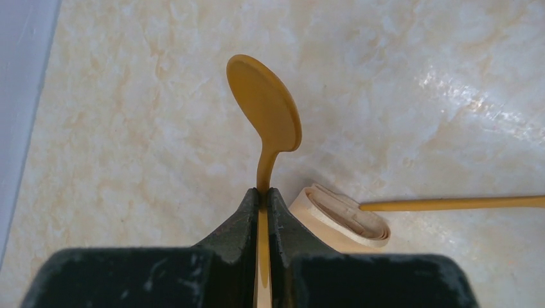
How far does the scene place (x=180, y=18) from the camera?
290 mm

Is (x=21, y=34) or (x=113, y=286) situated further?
(x=21, y=34)

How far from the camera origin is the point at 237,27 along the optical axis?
268mm

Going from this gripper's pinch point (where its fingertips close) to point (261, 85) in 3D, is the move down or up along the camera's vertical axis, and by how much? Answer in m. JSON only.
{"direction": "up", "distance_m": 0.052}

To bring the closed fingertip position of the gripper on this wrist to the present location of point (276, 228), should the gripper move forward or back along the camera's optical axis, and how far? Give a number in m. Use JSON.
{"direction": "back", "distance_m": 0.058}

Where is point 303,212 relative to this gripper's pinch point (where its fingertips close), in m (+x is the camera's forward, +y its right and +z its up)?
(0.074, 0.028, -0.025)

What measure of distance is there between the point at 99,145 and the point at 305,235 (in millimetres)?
368

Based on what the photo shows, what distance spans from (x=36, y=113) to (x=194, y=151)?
0.947 ft

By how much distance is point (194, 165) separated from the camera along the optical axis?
311 millimetres

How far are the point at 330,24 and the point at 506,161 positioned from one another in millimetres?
173

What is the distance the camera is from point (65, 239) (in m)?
0.421

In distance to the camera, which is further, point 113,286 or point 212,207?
point 212,207

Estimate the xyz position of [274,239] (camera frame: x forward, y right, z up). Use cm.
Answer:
(8.3, 0.1, -2.5)

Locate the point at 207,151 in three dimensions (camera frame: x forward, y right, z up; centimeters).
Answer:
(30.2, -7.1, 0.5)

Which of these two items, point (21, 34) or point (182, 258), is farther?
point (21, 34)

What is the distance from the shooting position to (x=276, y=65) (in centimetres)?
25.9

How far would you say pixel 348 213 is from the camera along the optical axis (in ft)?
0.830

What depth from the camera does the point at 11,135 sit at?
16.25 inches

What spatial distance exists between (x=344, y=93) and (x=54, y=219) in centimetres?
46.6

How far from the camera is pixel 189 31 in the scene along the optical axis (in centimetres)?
28.9

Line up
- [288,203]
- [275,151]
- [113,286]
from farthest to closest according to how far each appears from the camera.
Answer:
[288,203] → [275,151] → [113,286]

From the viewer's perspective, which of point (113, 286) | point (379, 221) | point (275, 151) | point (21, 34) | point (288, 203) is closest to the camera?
point (113, 286)

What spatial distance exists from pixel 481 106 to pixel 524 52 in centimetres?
4.2

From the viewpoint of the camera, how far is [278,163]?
10.75 inches

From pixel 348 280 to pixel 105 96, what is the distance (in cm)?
39.5

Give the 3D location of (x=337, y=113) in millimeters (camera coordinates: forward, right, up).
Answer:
(245, 57, 38)

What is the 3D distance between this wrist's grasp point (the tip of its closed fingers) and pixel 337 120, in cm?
12.5
